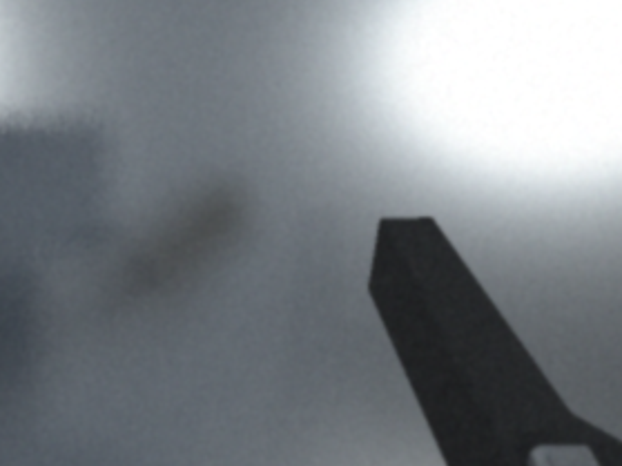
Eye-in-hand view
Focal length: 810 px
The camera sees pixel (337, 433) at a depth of 8 inches.
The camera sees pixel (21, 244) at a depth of 6 inches.
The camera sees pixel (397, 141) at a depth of 8 inches.
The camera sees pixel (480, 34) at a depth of 8 inches.
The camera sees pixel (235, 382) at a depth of 8 inches.
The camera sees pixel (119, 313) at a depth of 7 inches.
